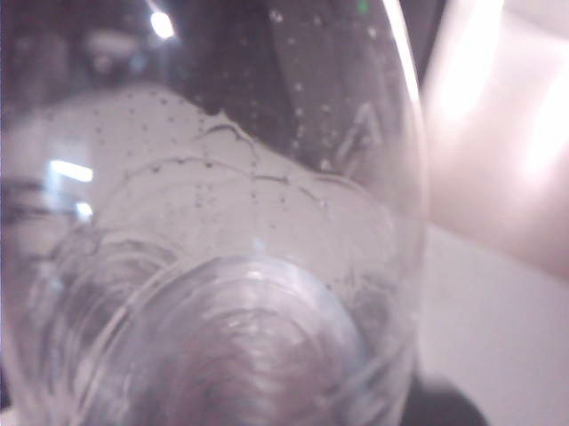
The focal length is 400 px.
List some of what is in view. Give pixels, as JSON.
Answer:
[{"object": "clear bottle", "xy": [222, 265]}]

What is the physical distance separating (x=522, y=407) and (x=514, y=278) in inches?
4.43

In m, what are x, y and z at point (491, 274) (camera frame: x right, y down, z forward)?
(0.158, 0.049, 0.318)

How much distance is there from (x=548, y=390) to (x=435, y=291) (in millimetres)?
89

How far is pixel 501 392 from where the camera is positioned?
23.7cm

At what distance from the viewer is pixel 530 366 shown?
9.96 inches

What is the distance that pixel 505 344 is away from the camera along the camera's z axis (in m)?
0.266

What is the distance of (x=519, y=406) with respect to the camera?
0.758ft

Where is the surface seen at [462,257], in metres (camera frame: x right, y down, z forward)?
(0.141, 0.038, 0.332)

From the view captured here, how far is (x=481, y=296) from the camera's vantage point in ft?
0.977

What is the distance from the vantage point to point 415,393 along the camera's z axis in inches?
9.19

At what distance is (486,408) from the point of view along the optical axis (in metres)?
0.229

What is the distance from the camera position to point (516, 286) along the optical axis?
309 mm
